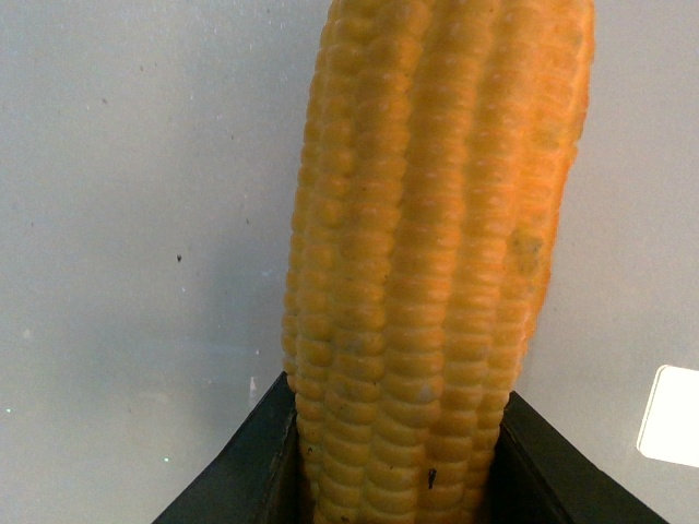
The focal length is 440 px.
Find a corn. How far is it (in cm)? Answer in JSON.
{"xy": [448, 106], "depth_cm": 5.9}
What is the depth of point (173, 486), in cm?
12.1
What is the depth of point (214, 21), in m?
0.110
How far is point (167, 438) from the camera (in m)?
0.120
